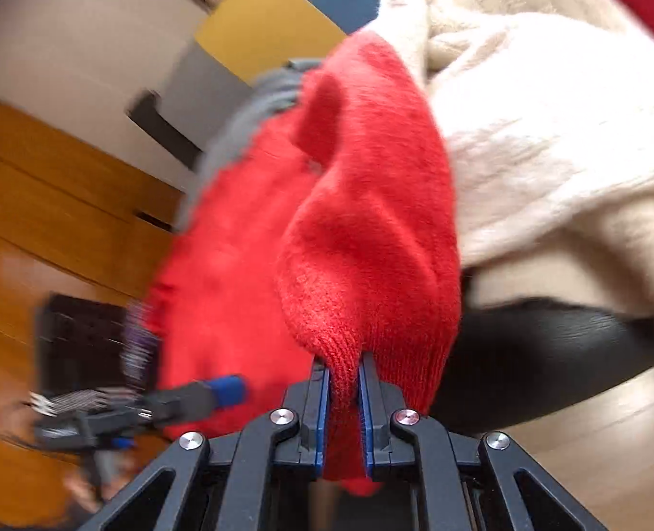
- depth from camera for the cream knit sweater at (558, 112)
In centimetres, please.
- 6.9 cm
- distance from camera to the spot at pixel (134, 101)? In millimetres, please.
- 1007 mm
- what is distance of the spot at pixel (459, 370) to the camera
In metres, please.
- 0.130 m
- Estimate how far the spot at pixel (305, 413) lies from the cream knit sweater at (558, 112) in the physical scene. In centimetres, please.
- 12.7 cm
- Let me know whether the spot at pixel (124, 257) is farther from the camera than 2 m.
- No
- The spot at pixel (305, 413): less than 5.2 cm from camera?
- No
